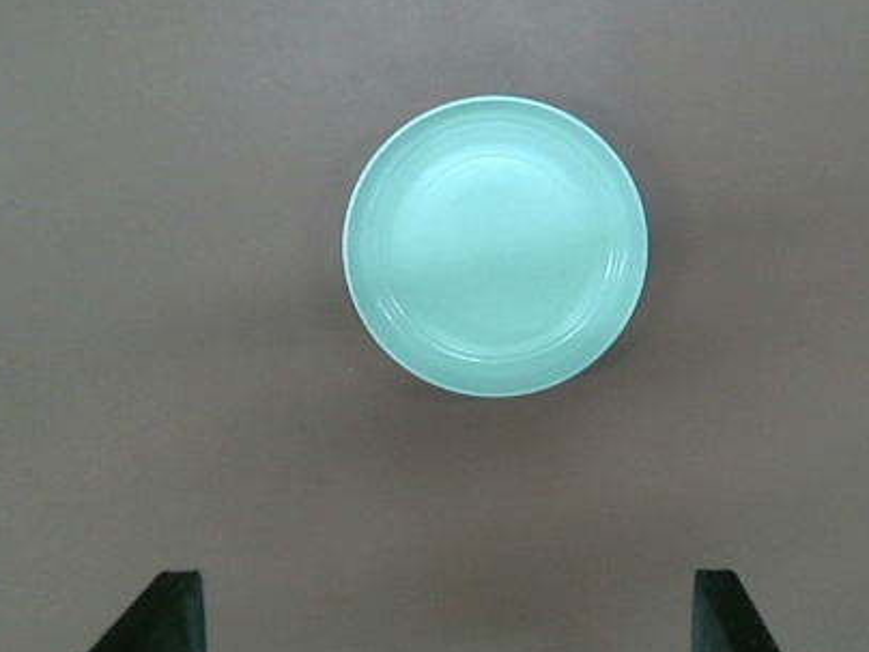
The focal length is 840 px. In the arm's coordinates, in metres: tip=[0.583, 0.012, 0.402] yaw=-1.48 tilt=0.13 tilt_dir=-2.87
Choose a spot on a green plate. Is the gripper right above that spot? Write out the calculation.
Green plate: at (497, 246)
Going straight down, the gripper lands at: (472, 236)
Error right in the picture ≈ 0.017 m
Error up in the picture ≈ -0.008 m
Picture right, in the arm's axes = (cos(yaw), sin(yaw)) = (cos(-1.48), sin(-1.48)) = (0.091, -0.996)
Picture up, in the arm's axes = (-sin(yaw), cos(yaw)) = (0.996, 0.091)
Move = error right * picture right + error up * picture up = 0.017 * (0.091, -0.996) + (-0.008) * (0.996, 0.091) = (-0.006, -0.018) m
Goal = tip + move = (0.583, 0.012) + (-0.006, -0.018) = (0.577, -0.006) m
Distance to move = sqrt((-0.006)^2 + (-0.018)^2) = 0.019 m
Lined up (within 0.02 m)? 0.019 < 0.02, so yes
